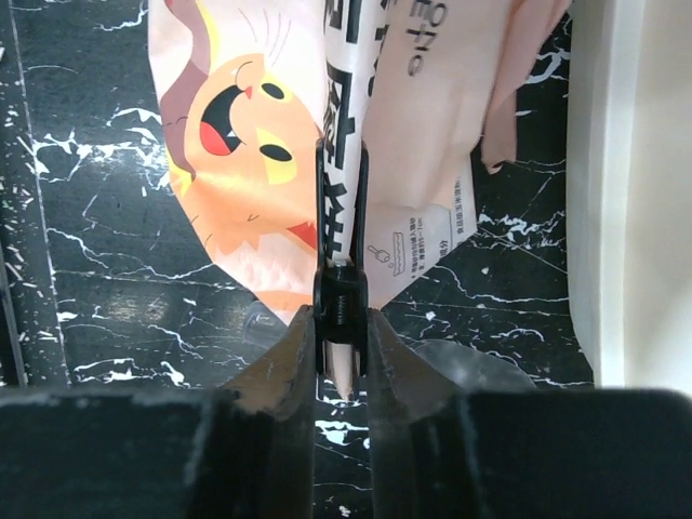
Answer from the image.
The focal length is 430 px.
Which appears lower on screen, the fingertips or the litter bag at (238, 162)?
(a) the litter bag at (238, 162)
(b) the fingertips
(b) the fingertips

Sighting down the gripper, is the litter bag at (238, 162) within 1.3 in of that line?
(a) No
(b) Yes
(a) No

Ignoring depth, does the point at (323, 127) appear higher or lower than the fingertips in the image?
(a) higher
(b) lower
(a) higher

